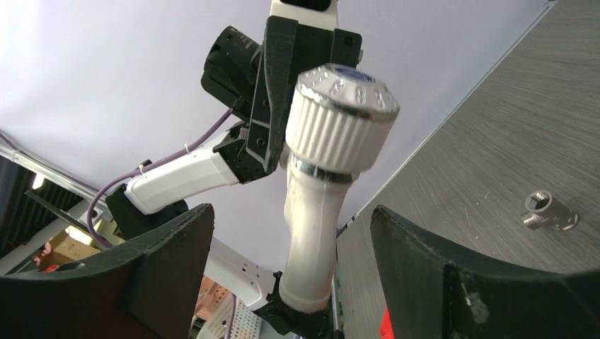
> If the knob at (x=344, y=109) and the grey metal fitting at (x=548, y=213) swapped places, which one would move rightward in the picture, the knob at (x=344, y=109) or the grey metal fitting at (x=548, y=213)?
The knob.
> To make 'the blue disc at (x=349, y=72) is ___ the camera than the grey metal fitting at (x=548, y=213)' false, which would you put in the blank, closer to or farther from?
Farther from.
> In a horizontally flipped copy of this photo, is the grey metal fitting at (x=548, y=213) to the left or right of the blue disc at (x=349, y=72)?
Left.
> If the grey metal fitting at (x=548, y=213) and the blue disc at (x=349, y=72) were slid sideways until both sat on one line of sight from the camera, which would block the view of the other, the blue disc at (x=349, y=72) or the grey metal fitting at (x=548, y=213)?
The blue disc.
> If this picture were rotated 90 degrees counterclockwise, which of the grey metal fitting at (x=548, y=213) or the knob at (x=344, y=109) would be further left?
The knob.
